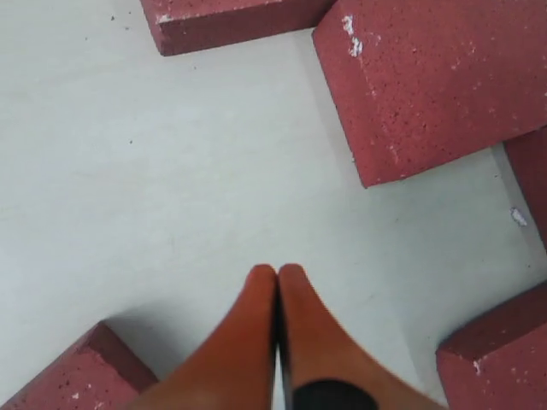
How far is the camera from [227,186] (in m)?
0.280

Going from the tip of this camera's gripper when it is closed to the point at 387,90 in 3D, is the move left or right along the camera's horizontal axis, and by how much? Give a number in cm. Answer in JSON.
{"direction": "right", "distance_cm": 7.0}

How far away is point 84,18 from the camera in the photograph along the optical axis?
10.59 inches

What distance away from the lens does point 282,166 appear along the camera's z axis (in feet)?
0.955

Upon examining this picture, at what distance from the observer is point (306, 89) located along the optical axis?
30.2 centimetres

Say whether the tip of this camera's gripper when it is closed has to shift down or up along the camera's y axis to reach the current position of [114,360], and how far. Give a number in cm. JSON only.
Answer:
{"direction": "down", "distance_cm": 5.7}

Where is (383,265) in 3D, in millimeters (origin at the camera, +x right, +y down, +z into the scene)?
(80, 57, 303)

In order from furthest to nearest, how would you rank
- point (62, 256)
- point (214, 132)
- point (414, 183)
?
point (414, 183), point (214, 132), point (62, 256)

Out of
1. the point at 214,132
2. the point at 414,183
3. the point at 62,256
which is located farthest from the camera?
the point at 414,183

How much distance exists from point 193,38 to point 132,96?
54 millimetres

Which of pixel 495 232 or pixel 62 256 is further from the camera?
pixel 495 232

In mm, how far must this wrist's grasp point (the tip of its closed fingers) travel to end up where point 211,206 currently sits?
163

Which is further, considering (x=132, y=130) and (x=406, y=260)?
(x=406, y=260)

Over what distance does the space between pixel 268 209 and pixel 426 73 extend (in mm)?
134

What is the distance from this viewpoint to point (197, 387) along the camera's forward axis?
63 mm

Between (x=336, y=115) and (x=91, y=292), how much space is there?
0.200 m

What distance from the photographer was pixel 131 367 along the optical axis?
0.229 meters

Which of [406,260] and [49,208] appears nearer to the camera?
[49,208]

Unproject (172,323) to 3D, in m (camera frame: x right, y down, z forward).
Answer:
(-0.062, 0.085, 0.262)

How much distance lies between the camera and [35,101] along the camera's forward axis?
0.256 m

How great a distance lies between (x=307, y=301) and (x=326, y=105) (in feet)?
0.754

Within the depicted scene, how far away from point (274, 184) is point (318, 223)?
0.136 ft

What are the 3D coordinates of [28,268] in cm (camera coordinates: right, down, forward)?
(-14.1, 4.8, 24.6)

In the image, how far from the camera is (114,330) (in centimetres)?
25.4

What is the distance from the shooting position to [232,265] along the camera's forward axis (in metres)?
0.275

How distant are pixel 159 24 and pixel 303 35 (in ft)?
0.376

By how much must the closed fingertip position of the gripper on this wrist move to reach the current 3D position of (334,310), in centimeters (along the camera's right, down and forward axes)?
(4.1, 5.4, 17.0)
